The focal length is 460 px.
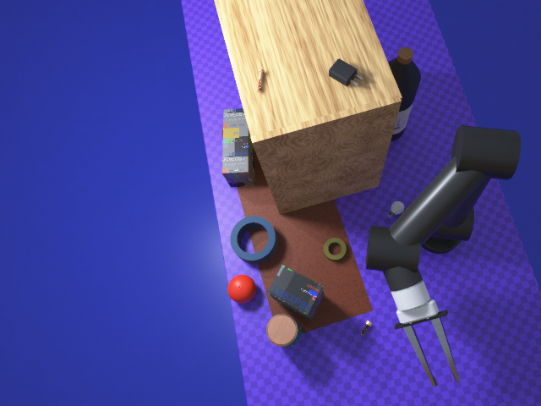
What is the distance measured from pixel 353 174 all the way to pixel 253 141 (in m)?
0.336

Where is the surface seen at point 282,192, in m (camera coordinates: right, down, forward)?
(0.028, -0.023, 1.009)

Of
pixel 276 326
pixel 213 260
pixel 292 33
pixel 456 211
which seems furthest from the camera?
pixel 213 260

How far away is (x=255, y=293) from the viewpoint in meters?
1.097

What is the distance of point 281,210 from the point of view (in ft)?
3.676

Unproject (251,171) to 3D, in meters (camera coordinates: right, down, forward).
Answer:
(-0.046, -0.079, 1.141)

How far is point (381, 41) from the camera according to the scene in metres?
1.272

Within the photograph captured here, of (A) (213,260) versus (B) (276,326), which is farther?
(A) (213,260)

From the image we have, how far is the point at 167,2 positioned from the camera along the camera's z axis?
2.567 metres

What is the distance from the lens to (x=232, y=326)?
196.7 cm

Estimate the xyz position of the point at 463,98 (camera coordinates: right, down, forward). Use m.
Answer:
(0.517, -0.280, 1.185)

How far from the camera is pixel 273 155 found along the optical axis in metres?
0.824

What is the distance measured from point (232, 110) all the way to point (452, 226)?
1.951 ft

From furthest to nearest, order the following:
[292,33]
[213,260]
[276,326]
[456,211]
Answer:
1. [213,260]
2. [276,326]
3. [456,211]
4. [292,33]

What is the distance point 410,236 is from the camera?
2.626 ft

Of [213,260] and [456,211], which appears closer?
[456,211]

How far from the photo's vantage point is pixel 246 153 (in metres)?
1.109

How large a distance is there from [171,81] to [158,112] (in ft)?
0.613

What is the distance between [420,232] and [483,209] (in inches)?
15.31

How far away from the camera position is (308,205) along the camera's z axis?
3.724 ft

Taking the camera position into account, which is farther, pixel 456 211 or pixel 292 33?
pixel 456 211

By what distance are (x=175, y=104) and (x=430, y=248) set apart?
167.7 centimetres

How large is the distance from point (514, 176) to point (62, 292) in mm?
2108
